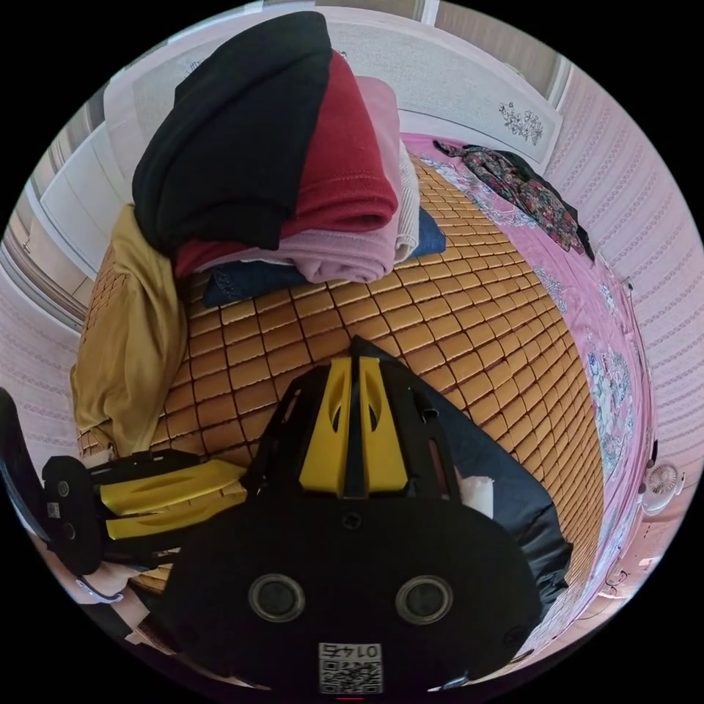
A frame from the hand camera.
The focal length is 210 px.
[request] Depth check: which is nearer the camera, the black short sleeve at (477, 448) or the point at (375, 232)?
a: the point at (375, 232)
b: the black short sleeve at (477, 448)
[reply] a
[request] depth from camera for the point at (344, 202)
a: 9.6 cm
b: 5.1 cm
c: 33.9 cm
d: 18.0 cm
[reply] a
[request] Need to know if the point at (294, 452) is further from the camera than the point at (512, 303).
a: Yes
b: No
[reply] b
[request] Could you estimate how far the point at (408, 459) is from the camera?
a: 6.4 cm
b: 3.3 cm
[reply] a
